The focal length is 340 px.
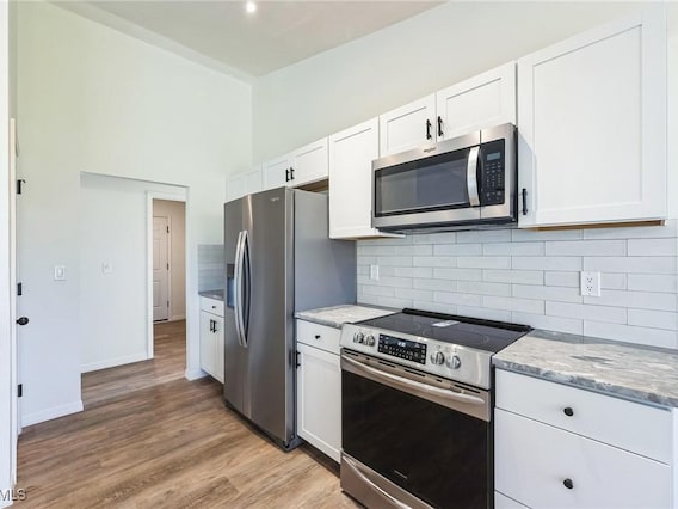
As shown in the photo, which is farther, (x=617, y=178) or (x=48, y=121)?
(x=48, y=121)

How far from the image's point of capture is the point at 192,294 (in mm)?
3522

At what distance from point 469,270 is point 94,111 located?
337 centimetres

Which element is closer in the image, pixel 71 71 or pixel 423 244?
pixel 423 244

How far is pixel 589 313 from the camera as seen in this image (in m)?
1.68

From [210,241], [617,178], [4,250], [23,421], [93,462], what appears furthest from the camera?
[210,241]

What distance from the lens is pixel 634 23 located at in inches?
52.4

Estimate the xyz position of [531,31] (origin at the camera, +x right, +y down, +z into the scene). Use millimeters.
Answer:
(1109, -1286, 1990)

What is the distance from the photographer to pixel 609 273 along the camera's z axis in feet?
5.33

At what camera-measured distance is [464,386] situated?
142 cm

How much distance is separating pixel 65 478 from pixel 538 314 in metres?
2.88

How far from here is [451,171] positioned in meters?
1.76

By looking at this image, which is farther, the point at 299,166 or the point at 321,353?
the point at 299,166

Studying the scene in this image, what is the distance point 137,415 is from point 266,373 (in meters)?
1.29

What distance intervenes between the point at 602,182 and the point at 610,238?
356 mm

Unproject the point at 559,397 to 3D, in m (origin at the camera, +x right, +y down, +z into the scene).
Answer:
(0.78, 0.51, 1.24)

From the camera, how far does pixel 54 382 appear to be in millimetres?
2652

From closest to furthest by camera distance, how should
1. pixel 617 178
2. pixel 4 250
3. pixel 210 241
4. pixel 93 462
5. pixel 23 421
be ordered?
1. pixel 617 178
2. pixel 4 250
3. pixel 93 462
4. pixel 23 421
5. pixel 210 241

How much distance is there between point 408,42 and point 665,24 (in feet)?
5.41

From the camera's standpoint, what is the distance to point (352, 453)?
1.86 m

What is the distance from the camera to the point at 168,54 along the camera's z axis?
3348 mm

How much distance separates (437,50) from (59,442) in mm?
3854

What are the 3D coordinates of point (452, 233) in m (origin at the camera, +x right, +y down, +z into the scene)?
(0.73, -0.14, 2.20)
